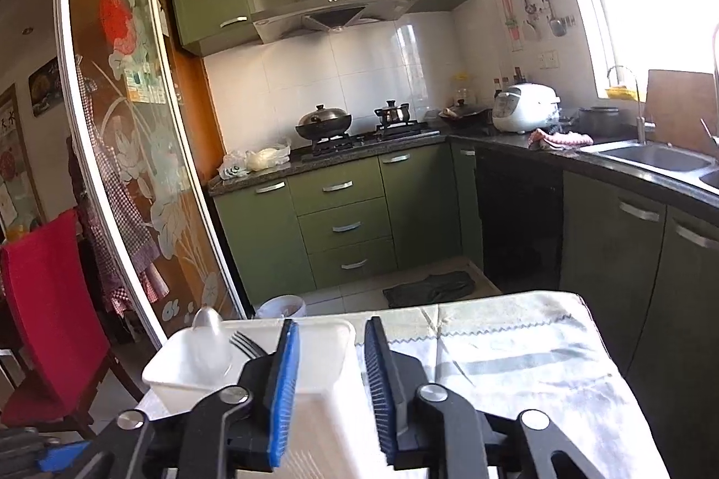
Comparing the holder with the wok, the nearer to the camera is the holder.
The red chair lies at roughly seventy-nine centimetres from the camera.
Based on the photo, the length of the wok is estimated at thirty-one centimetres.
